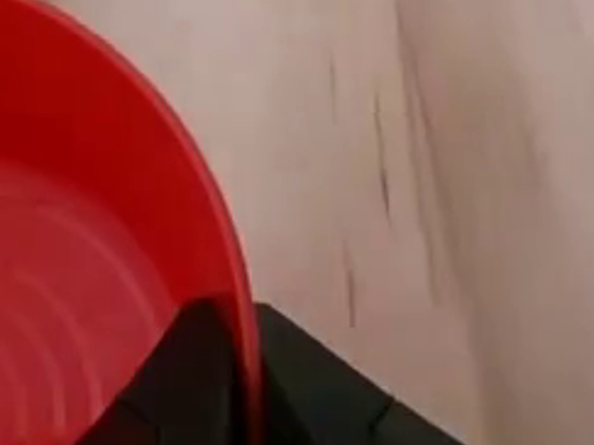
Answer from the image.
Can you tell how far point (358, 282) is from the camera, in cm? Depth: 17.0 centimetres.
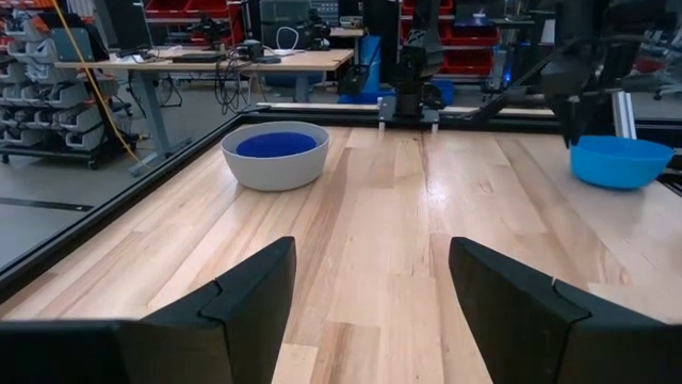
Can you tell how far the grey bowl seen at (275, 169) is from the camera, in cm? Depth: 47.0 centimetres.
